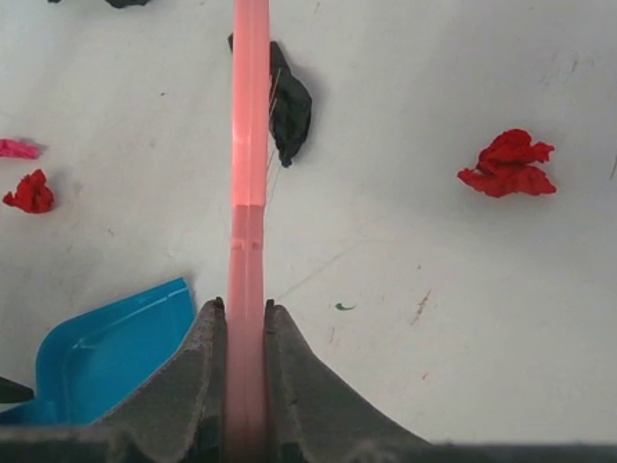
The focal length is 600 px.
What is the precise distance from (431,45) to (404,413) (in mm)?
250

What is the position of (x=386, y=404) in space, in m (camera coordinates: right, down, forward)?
(0.043, 0.098, 0.343)

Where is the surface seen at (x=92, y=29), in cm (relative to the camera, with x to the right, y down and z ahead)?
(-19.6, -18.3, 52.9)

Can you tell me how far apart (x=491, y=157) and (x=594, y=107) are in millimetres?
74

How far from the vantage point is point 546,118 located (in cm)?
38.5

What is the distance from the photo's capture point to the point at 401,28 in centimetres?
43.9

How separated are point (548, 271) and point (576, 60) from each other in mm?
142

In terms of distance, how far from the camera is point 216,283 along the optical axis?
400 mm

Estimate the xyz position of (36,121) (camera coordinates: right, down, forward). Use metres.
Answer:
(-0.238, -0.097, 0.505)

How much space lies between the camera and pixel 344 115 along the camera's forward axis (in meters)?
0.42

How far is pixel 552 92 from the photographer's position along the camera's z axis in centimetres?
39.1

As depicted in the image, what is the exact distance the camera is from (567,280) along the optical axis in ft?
1.13

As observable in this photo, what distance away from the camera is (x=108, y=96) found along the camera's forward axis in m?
0.49

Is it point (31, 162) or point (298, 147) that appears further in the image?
point (31, 162)

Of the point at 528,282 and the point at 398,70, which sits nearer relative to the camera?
the point at 528,282

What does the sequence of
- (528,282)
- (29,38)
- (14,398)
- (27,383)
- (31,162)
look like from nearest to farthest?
(528,282) → (14,398) → (27,383) → (31,162) → (29,38)

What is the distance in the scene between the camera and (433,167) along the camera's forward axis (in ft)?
1.28

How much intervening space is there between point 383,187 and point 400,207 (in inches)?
0.71

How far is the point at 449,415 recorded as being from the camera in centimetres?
33.3

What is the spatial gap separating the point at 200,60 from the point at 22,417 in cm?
30.0

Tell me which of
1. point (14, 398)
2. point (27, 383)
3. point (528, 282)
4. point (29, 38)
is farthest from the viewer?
point (29, 38)

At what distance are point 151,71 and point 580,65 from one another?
31.6cm
